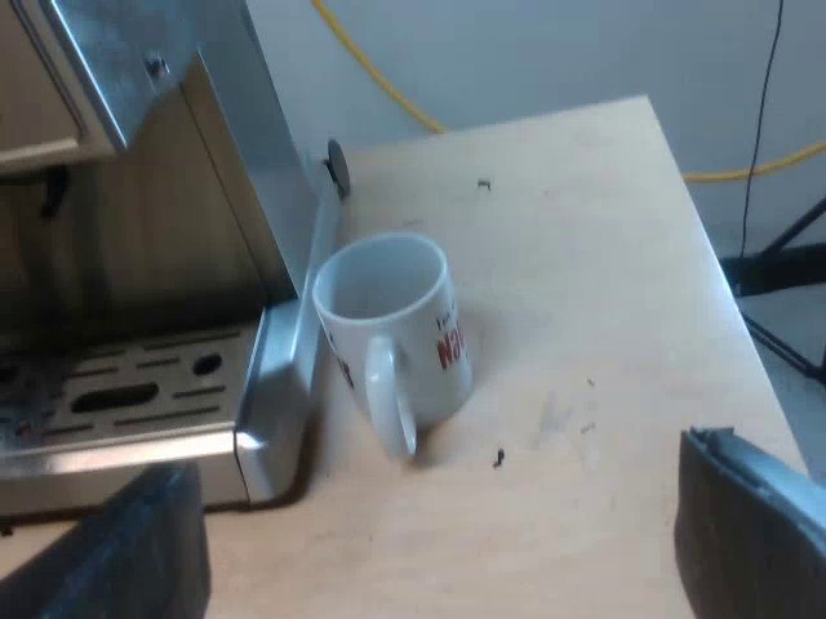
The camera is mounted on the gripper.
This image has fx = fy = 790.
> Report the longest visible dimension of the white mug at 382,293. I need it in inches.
Roughly 4.8 inches.
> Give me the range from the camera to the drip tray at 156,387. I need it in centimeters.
Roughly 48.9 centimeters.
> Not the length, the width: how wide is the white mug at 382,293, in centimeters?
Roughly 7.5 centimeters.
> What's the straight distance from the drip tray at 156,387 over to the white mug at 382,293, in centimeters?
Roughly 15.2 centimeters.
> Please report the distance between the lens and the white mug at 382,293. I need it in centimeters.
Roughly 51.0 centimeters.
